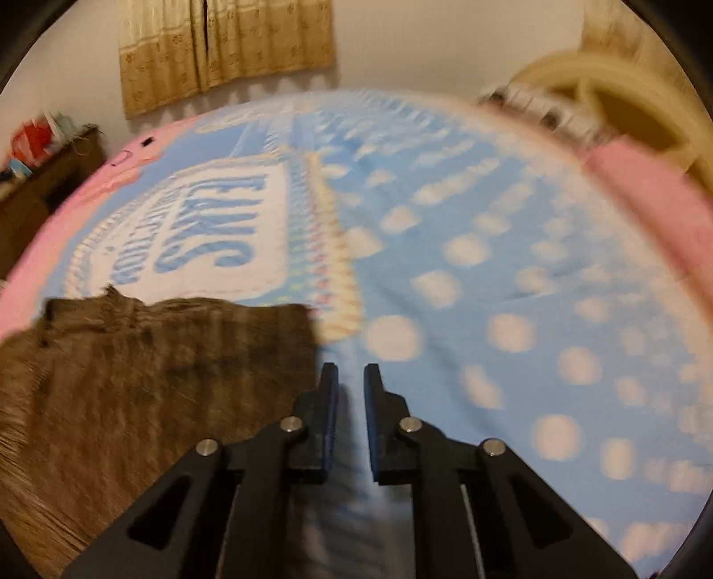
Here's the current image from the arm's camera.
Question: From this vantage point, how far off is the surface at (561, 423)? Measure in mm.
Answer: Somewhere near 106 mm.

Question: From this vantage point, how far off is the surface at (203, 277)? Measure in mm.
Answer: Somewhere near 177 mm.

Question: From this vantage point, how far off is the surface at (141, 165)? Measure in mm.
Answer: Somewhere near 416 mm.

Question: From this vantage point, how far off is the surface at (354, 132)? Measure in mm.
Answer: Somewhere near 376 mm.

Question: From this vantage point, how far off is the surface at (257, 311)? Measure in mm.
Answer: Somewhere near 140 mm.

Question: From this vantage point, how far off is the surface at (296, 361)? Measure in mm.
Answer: Somewhere near 130 mm.

